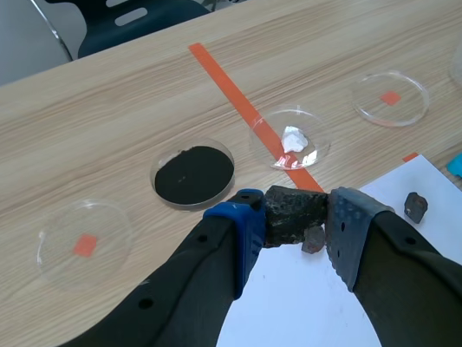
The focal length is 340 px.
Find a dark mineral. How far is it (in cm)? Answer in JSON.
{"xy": [289, 216], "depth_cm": 14.5}
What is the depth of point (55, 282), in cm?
31.0
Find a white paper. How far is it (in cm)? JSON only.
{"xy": [331, 320], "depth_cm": 28.4}
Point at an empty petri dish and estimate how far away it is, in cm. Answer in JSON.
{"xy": [82, 242], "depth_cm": 33.0}
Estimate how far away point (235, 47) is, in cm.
48.8
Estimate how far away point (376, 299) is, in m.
0.112
